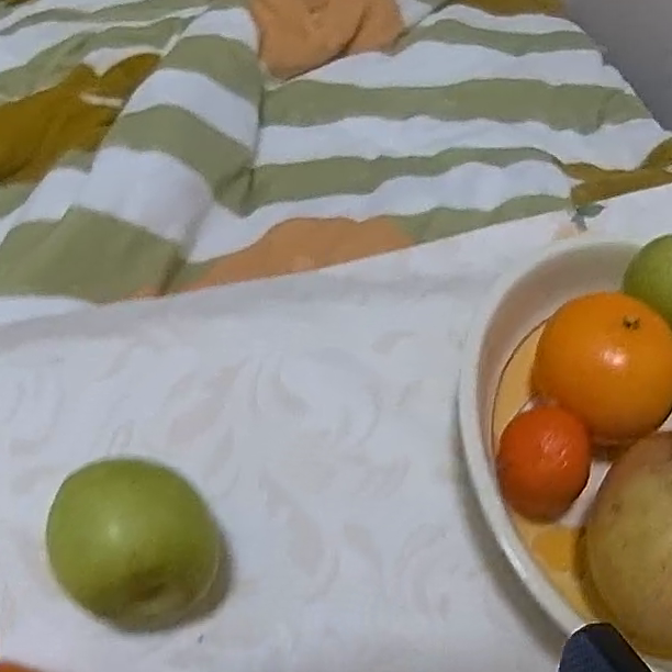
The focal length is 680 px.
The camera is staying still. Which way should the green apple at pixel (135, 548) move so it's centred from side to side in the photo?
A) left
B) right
B) right
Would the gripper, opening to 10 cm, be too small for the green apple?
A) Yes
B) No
B) No
